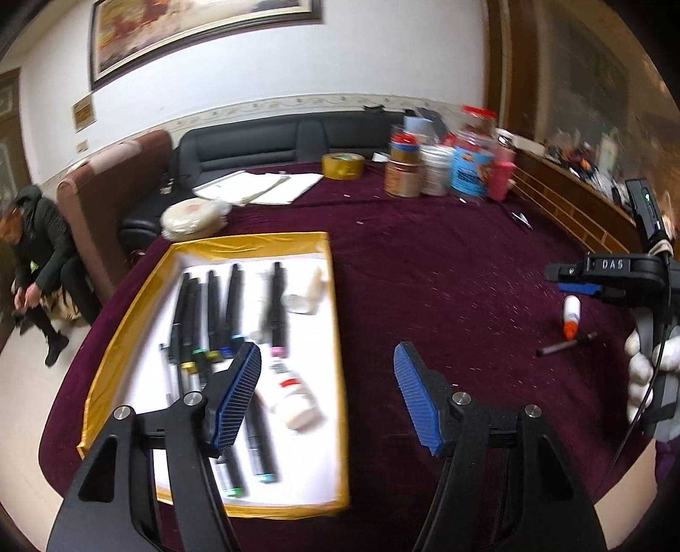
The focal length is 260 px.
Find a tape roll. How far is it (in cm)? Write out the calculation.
Location: (343, 166)
Edge pixels: (321, 166), (364, 166)
Apparent span = 364 - 321 = 43 px
Actual span ≈ 10.9 cm
Distance = focal length * actual span / apparent span = 260 * 10.9 / 43 = 65.9 cm
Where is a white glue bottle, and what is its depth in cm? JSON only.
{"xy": [293, 398], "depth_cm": 18.0}
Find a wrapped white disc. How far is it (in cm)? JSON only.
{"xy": [190, 215], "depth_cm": 39.8}
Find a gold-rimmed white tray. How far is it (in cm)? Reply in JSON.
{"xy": [316, 347], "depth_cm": 25.2}
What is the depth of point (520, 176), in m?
1.035
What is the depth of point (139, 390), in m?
0.199
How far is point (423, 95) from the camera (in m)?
1.384
